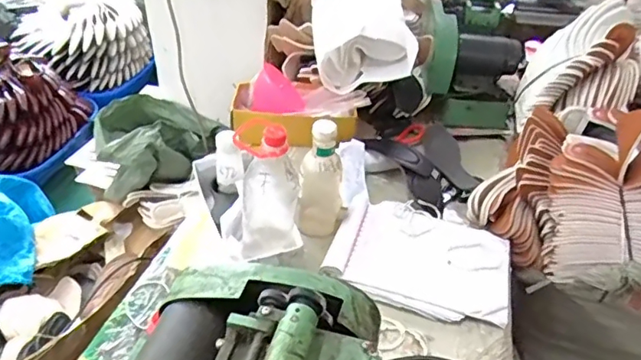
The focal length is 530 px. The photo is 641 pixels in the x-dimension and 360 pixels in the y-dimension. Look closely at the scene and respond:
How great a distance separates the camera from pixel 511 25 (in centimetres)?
132.1

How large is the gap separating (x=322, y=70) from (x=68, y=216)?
0.89 meters

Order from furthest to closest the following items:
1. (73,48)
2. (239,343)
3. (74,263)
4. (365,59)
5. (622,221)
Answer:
(73,48)
(74,263)
(365,59)
(622,221)
(239,343)

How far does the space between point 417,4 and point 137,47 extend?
120.2 centimetres

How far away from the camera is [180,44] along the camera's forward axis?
126.9 centimetres

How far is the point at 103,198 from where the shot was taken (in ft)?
5.01

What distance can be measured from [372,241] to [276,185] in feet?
0.71

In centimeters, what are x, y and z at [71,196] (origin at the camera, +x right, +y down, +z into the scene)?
(-90.0, 6.1, 191.7)

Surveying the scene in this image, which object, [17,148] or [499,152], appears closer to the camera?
[499,152]

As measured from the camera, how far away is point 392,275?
2.884 feet

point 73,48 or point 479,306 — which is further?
point 73,48

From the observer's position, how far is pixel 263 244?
0.87 meters

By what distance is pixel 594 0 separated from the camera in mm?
1249

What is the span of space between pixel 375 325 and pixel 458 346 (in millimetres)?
280

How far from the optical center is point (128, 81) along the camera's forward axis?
2.34 m

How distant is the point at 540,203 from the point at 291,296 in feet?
1.94

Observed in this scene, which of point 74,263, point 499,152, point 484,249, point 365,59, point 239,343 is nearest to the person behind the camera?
point 239,343

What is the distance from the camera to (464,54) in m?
1.21

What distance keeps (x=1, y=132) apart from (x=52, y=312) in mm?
869

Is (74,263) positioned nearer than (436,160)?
No

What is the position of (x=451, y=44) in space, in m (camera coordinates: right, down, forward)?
(0.300, -0.311, 1.215)

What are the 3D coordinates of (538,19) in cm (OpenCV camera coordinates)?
(51.9, -38.3, 126.1)

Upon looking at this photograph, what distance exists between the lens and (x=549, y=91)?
1.04 metres
